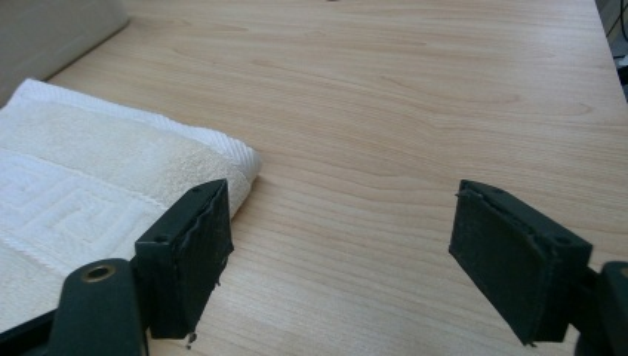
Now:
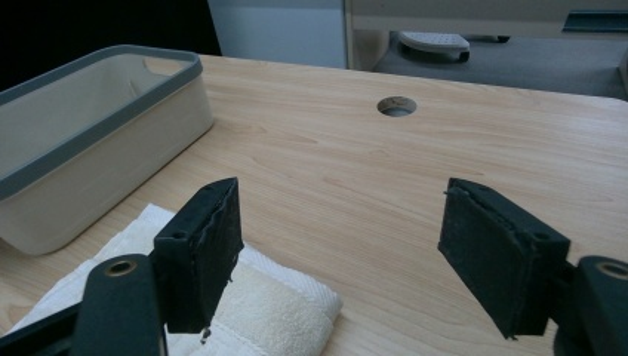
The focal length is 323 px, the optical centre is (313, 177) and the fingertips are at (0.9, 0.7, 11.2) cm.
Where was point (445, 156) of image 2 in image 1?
[385, 31]
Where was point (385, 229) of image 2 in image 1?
[318, 99]
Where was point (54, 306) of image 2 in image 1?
out of view
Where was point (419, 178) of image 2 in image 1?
[357, 52]
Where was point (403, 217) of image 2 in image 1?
[338, 87]
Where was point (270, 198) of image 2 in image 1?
[190, 83]
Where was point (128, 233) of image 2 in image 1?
[3, 114]
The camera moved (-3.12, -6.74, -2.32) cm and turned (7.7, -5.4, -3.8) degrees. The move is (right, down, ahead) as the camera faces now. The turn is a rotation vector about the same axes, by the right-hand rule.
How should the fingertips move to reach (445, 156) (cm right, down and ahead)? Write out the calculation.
Match in image 1: (385, 31)
Lens distortion: small
With the camera's turn undone = (385, 31) rotated by (-7.7, 5.4, 3.8) degrees = (421, 83)
Shift in y = 83 - 156 = -73 px
Pixels from centre = 83 - 177 = -94 px
Depth = (focal length × move down - pixels from centre × move ahead) / shift = (323 × (-6.74) - (-94) × (-2.32)) / (-73) = (-2177.02 - 218.08) / (-73) = -2395.1 / (-73) = 32.8 cm
Right of the camera = (x - centre x) × depth / focal length = (445 - 313) × 32.8 / 323 = 13.4 cm
Down from the camera = (y - centre y) × depth / focal length = (156 - 177) × 32.8 / 323 = -2.1 cm
Offset = (right, down, depth) - fingertips = (13.4, -2.1, 32.8) - (0.9, 0.7, 11.2) = (12.5, -2.8, 21.6) cm
Between the fingers? no
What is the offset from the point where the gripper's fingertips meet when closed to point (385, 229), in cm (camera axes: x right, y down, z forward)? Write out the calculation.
Match in image 1: (318, 99)
Lens distortion: small
With the camera's turn undone = (318, 99) rotated by (-7.7, 5.4, 3.8) degrees = (352, 145)
Shift in y = 145 - 229 = -84 px
Pixels from centre = 145 - 177 = -32 px
Depth = (focal length × move down - pixels from centre × move ahead) / shift = (323 × (-6.74) - (-32) × (-2.32)) / (-84) = (-2177.02 - 74.24) / (-84) = -2251.26 / (-84) = 26.8 cm
Right of the camera = (x - centre x) × depth / focal length = (385 - 313) × 26.8 / 323 = 6.0 cm
Down from the camera = (y - centre y) × depth / focal length = (229 - 177) × 26.8 / 323 = 4.3 cm
Offset = (right, down, depth) - fingertips = (6.0, 4.3, 26.8) - (0.9, 0.7, 11.2) = (5.1, 3.6, 15.6) cm
Between the fingers? no
